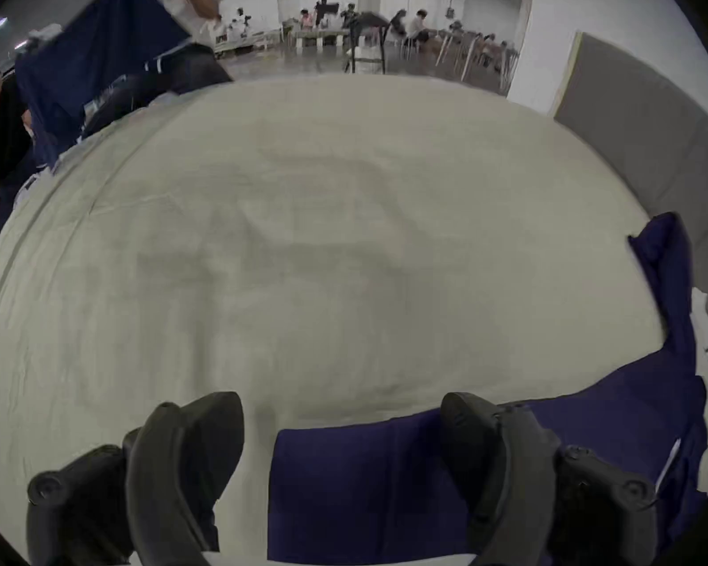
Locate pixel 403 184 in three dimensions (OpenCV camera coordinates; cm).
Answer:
(4.8, -9.4, 22.9)

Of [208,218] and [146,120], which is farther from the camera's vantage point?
[146,120]

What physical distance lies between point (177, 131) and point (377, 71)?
261.3 cm

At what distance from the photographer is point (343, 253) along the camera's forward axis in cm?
18.7

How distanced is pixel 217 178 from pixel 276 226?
0.108 m

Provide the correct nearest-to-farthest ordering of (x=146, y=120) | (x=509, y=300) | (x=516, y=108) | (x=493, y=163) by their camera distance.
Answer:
(x=509, y=300) → (x=493, y=163) → (x=146, y=120) → (x=516, y=108)

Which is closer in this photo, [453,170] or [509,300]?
[509,300]

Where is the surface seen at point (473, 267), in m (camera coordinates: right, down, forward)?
(0.095, -0.013, 0.187)

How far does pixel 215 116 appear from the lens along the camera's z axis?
0.337 m

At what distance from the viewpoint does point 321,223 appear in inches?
7.76

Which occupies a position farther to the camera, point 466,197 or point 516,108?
point 516,108

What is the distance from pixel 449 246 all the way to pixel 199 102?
616 millimetres

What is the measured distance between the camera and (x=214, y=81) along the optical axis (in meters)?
0.550

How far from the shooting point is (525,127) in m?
0.420

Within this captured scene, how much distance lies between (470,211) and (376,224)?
0.096 meters

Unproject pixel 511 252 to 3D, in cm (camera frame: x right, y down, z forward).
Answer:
(13.9, -2.7, 19.5)

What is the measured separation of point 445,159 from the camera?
0.873 feet

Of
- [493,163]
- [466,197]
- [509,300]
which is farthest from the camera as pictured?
[493,163]

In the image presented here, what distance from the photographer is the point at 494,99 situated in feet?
1.737

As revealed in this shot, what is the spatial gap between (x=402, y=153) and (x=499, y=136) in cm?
23.6

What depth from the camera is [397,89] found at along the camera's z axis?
44.2 centimetres

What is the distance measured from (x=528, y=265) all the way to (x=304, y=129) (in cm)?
30.3

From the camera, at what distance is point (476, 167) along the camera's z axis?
26.4 cm
